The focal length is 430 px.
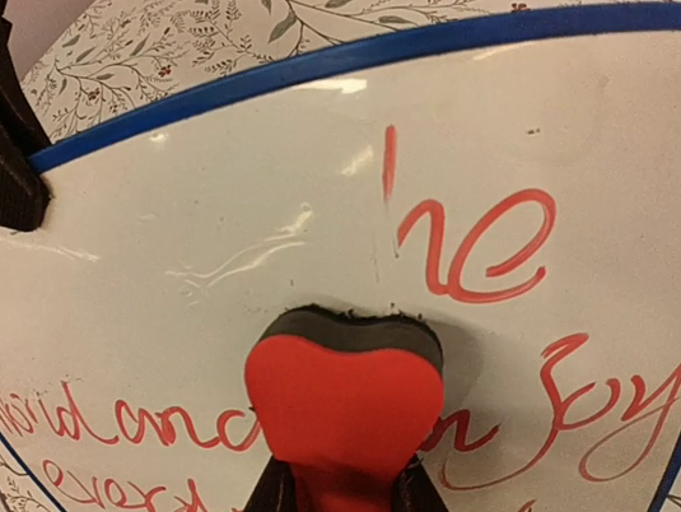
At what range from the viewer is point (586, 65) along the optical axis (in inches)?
2.48

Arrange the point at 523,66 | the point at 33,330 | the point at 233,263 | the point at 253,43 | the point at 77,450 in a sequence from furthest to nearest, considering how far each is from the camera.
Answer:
the point at 253,43
the point at 77,450
the point at 33,330
the point at 233,263
the point at 523,66

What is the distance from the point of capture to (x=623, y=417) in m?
0.095

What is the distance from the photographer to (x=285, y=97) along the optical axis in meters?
0.075

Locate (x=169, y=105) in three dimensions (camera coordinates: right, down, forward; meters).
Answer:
(-0.034, -0.030, 0.079)

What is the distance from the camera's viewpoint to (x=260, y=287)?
94 mm

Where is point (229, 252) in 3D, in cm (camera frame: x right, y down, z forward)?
(-2.4, -0.1, 9.2)

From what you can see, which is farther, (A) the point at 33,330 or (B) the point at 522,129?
(A) the point at 33,330

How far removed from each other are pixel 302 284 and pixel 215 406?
5.1 cm

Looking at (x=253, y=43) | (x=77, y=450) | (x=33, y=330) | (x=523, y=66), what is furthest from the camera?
(x=253, y=43)

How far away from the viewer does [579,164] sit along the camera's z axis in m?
0.071

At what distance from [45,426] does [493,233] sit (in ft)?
0.601

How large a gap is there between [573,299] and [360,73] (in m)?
0.063

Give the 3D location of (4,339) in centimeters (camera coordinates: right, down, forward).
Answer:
(-12.3, 3.2, 12.4)

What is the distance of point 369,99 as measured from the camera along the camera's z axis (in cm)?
7.3

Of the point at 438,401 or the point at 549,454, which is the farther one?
the point at 549,454

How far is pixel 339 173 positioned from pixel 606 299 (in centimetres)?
6.3

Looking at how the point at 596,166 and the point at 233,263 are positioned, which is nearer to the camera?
the point at 596,166

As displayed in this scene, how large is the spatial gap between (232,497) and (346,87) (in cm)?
13.8

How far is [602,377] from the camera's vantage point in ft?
0.298

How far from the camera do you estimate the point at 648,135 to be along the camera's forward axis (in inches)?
2.59

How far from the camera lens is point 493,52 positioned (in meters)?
0.066

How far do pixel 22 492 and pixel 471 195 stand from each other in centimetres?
37.4
